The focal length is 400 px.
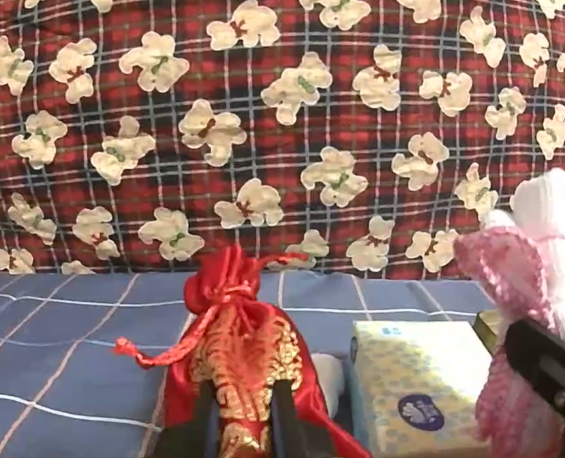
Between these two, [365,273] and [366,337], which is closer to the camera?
[366,337]

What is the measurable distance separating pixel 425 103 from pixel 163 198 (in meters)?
0.325

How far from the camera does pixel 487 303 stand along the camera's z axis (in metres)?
0.438

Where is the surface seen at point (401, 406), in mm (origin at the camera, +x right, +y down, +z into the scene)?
(61, 86, 178)

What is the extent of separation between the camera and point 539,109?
459 mm

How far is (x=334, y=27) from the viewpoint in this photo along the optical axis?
39.8 centimetres

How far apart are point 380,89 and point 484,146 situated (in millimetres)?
161

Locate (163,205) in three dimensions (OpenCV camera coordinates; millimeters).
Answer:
(-135, -29, 443)

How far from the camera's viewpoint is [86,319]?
1.153 ft

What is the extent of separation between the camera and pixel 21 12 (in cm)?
35.4

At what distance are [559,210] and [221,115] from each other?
0.360 metres

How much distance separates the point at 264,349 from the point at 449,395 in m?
0.123

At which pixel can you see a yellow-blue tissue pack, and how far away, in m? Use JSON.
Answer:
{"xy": [420, 400], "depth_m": 0.181}

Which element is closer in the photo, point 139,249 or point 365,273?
point 139,249

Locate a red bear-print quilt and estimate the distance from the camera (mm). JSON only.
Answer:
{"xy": [244, 55], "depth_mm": 399}

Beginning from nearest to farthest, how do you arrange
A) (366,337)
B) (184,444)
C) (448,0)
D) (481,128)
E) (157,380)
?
(184,444)
(366,337)
(157,380)
(448,0)
(481,128)

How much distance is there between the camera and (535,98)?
451mm

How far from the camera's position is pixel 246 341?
126mm

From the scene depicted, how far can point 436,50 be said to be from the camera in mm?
420
